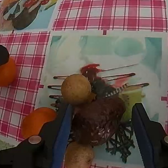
**Question:** Is it the spot at pixel 145,2 or the spot at pixel 69,124 that's closer to the camera?
**Answer:** the spot at pixel 69,124

**Question:** Is it the dark fruit near 98,121 or the spot at pixel 109,57 that's closer to the camera?
**Answer:** the dark fruit near 98,121

**Question:** Is it the spot at pixel 73,73 or the spot at pixel 129,104 that's closer to the camera?
**Answer:** the spot at pixel 129,104

**Question:** Give me the depth of the spot at pixel 133,155. Measure in meters.
**Answer:** 0.13 m

